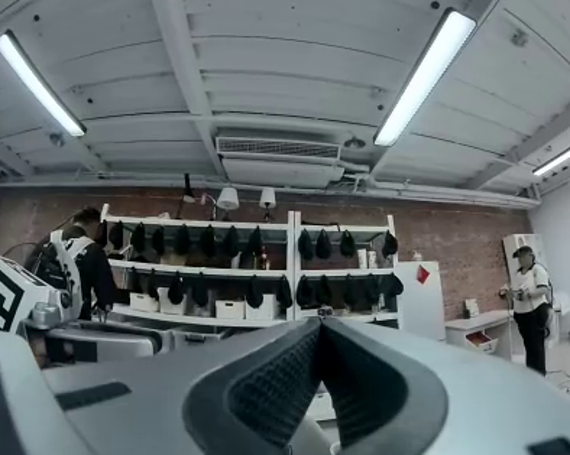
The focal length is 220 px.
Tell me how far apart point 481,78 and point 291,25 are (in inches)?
69.17

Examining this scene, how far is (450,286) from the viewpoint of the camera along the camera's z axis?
2649 millimetres

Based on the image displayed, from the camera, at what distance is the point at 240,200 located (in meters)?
3.010

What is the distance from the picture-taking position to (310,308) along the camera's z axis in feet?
6.823

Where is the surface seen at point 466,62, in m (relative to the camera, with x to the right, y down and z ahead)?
(1.486, -1.410, 1.151)

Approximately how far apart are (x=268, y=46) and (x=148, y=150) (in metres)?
2.314

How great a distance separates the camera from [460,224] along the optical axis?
292.9cm

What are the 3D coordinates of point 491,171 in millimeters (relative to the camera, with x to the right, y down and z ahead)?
(3224, -870, 2447)

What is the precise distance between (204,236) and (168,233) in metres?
0.526

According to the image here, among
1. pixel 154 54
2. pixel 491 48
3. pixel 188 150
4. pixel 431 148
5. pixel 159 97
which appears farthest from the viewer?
pixel 188 150

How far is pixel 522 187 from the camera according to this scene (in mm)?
2767

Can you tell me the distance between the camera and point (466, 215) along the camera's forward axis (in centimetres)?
297.2

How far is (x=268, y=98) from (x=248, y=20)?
789 mm

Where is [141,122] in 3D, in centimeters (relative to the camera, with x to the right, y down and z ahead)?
(-176.9, -121.7, 228.7)

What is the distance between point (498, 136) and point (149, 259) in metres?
4.443

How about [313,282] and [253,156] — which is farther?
[253,156]

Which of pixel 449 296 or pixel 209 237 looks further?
pixel 449 296

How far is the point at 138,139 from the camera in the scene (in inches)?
102.14

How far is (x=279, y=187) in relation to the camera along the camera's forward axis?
9.732 feet

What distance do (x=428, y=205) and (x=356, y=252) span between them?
1.898 metres

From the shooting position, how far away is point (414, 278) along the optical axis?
2.015 meters

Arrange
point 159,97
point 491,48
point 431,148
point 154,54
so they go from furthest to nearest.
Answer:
point 431,148, point 159,97, point 154,54, point 491,48

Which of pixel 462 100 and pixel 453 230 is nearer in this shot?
pixel 462 100
